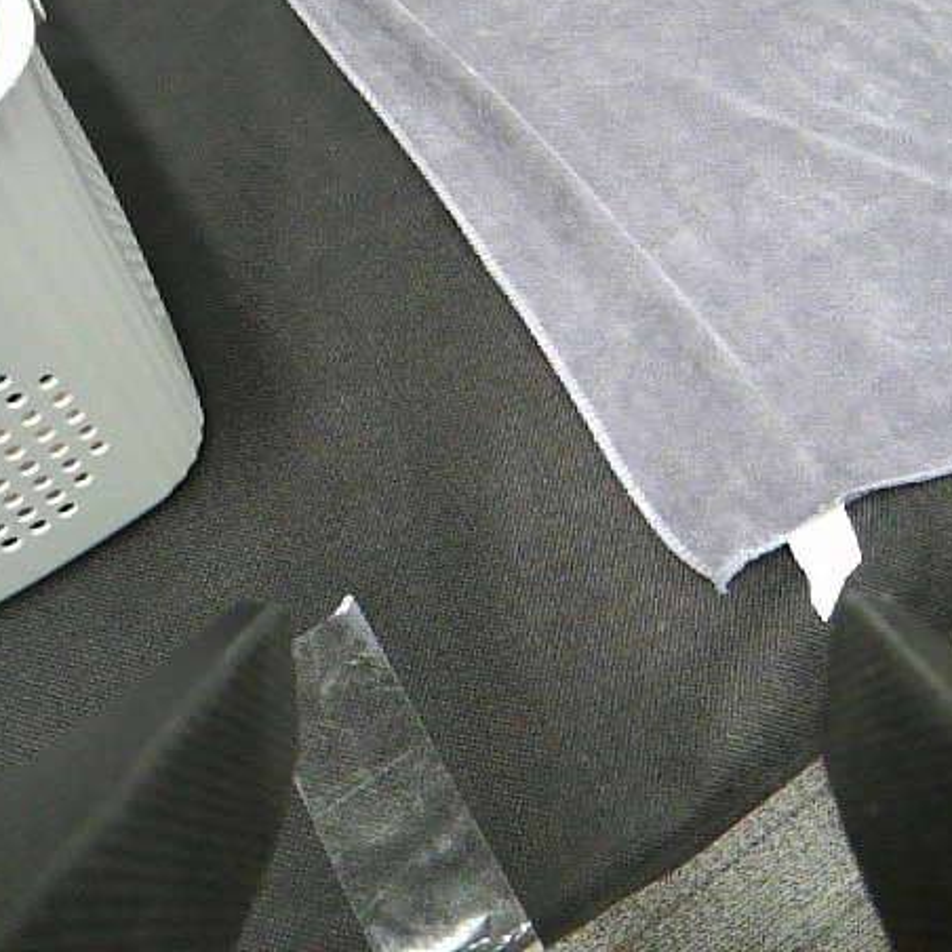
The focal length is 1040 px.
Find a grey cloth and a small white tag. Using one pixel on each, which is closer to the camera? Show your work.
Grey cloth: at (816, 230), depth ~ 46.2 cm
Small white tag: at (824, 546), depth ~ 37.6 cm
Comparison: 37.6 < 46.2
Answer: small white tag
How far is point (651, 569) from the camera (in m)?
0.376
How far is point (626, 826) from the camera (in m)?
0.329
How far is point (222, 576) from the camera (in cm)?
38.1
